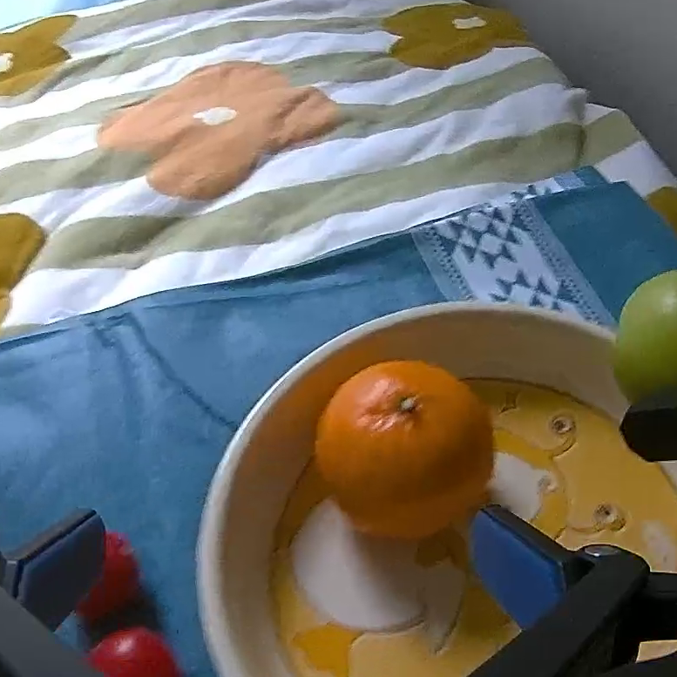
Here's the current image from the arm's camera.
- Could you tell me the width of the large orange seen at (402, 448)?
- ~5.8 cm
